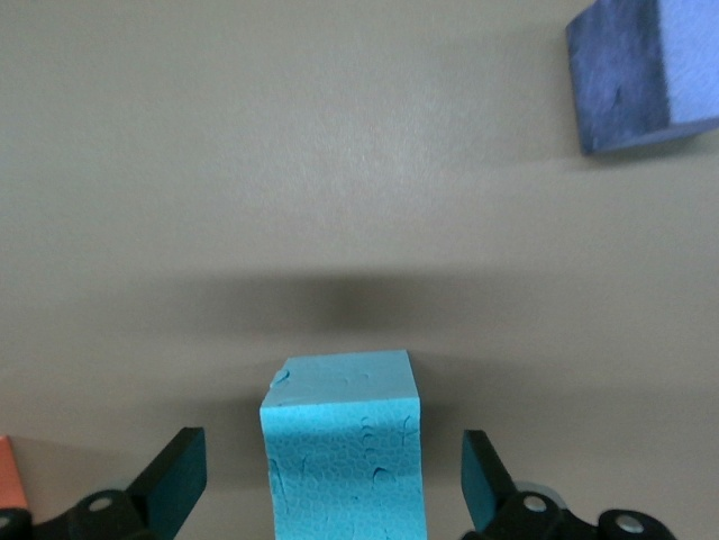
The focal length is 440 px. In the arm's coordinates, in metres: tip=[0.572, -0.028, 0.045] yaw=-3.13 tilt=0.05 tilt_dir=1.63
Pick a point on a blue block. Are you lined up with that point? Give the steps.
Blue block: at (342, 444)
Going straight down, the gripper lands at: (335, 439)
Error right in the picture ≈ 0.002 m
Error up in the picture ≈ 0.003 m
Picture right, in the arm's axes = (cos(yaw), sin(yaw)) = (cos(-3.13), sin(-3.13)) = (-1.000, -0.012)
Picture up, in the arm's axes = (-sin(yaw), cos(yaw)) = (0.012, -1.000)
Move = error right × picture right + error up × picture up = 0.002 × (-1.000, -0.012) + 0.003 × (0.012, -1.000) = (-0.002, -0.003) m
New position = tip + move = (0.572, -0.028) + (-0.002, -0.003) = (0.570, -0.031) m
Distance to move = √((-0.002)² + (-0.003)²) = 0.004 m
Lined up (within 0.02 m)? 0.004 < 0.02, so yes
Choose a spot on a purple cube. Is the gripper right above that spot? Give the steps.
Purple cube: at (647, 74)
Going straight down, the gripper lands at: (335, 439)
Error right in the picture ≈ 0.114 m
Error up in the picture ≈ 0.132 m
Picture right, in the arm's axes = (cos(yaw), sin(yaw)) = (cos(-3.13), sin(-3.13)) = (-1.000, -0.012)
Picture up, in the arm's axes = (-sin(yaw), cos(yaw)) = (0.012, -1.000)
Move = error right × picture right + error up × picture up = 0.114 × (-1.000, -0.012) + 0.132 × (0.012, -1.000) = (-0.112, -0.133) m
New position = tip + move = (0.572, -0.028) + (-0.112, -0.133) = (0.460, -0.161) m
Distance to move = √((-0.112)² + (-0.133)²) = 0.174 m
Lined up (within 0.02 m)? 0.174 ≥ 0.02, so no
